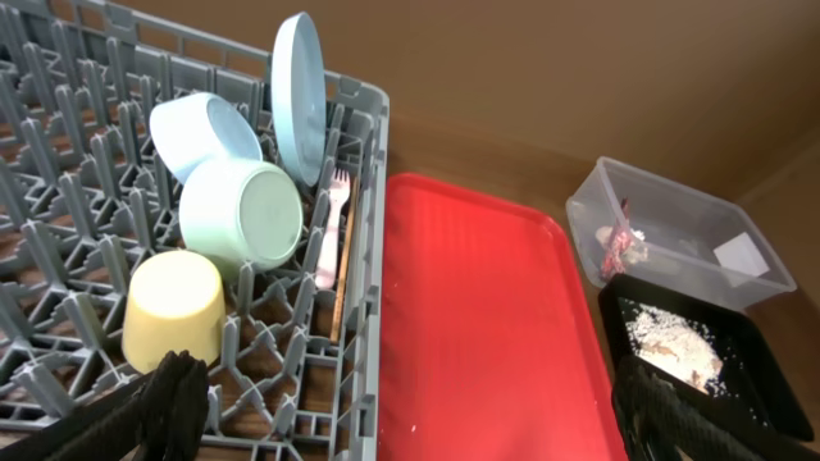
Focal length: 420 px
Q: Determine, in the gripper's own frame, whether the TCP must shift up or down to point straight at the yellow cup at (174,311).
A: Down.
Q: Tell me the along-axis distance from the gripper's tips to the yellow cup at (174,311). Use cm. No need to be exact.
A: 15 cm.
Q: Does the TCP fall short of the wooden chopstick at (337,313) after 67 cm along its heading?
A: No.
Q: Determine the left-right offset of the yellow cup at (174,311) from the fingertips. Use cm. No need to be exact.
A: Left 16 cm.
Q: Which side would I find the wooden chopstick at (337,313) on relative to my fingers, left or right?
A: Left.
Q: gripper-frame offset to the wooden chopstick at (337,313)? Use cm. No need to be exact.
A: Left 7 cm; down 19 cm; forward 27 cm.
